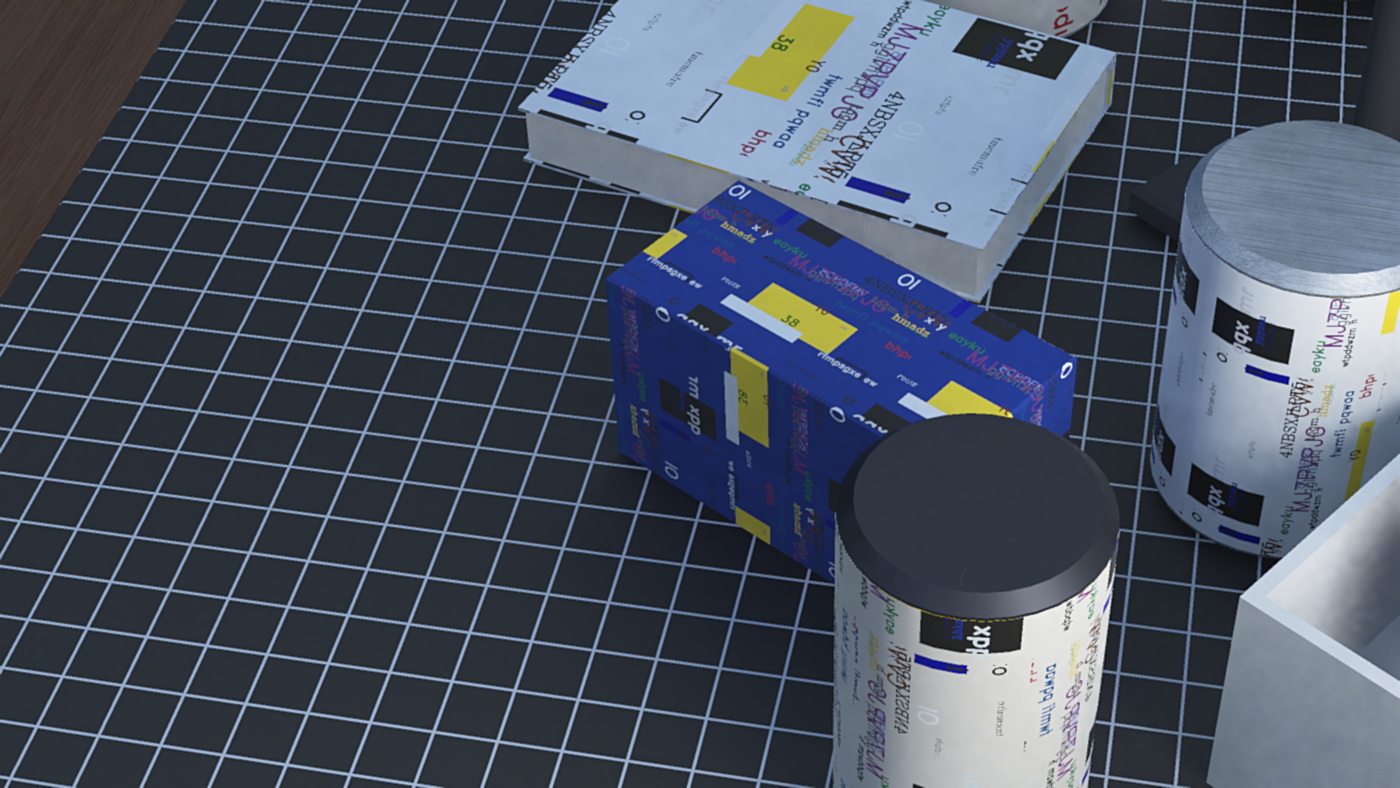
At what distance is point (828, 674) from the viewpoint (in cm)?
69.2

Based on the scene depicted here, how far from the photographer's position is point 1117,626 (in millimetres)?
701

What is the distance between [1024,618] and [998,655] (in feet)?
0.042

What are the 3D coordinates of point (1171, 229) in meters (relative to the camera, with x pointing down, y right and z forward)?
(-0.055, 0.157, 0.819)

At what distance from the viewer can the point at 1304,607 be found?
0.634 meters

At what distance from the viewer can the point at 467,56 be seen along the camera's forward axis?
0.912 metres

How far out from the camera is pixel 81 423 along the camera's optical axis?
776mm

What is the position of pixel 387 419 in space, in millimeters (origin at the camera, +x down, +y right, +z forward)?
(8, -98, 773)

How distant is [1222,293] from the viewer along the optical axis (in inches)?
26.01

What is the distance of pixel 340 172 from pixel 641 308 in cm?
20.1

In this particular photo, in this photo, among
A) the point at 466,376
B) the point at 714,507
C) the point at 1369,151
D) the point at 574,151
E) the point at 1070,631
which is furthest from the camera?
the point at 574,151

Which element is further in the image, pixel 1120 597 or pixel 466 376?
pixel 466 376

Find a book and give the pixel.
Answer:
(831, 118)

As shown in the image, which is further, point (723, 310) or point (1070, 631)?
point (723, 310)

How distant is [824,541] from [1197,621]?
4.29 inches

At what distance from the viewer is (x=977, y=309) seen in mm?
693

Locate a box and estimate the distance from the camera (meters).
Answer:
[799,364], 0.679 meters

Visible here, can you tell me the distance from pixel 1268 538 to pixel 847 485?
0.184 metres

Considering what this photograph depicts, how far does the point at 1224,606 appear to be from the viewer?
0.705 metres
